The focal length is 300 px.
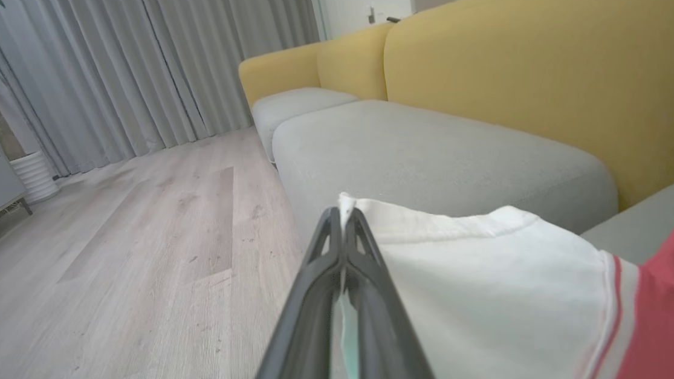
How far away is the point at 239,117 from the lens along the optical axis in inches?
129.07

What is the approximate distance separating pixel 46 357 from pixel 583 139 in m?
1.50

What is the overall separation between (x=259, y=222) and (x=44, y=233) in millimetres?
1420

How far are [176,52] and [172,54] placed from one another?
3.9 centimetres

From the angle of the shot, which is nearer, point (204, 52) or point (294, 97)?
point (294, 97)

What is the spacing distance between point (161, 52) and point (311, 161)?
2.93m

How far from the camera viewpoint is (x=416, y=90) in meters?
1.19

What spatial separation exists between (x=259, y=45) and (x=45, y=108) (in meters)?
2.13

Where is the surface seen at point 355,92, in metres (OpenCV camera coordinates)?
(0.111, -0.576, 1.759)

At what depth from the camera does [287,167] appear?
0.95 metres

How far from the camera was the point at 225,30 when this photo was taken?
2.95 metres

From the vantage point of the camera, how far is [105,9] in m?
2.60

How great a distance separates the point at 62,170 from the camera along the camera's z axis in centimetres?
291.4

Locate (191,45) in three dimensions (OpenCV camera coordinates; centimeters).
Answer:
(-143.6, -142.7, 290.9)

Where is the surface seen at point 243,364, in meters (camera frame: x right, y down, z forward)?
(-0.217, 0.410, 0.677)

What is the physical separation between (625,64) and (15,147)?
135.53 inches

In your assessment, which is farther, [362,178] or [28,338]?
[28,338]

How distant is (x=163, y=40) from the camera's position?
282.5 cm

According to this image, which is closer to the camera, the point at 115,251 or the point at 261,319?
the point at 261,319

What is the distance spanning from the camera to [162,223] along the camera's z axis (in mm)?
1457

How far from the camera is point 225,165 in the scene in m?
2.13

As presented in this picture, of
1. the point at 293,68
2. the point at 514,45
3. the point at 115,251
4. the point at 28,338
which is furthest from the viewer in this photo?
the point at 293,68

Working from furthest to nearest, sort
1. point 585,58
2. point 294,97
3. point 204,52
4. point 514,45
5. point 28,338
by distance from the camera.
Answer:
1. point 204,52
2. point 294,97
3. point 28,338
4. point 514,45
5. point 585,58
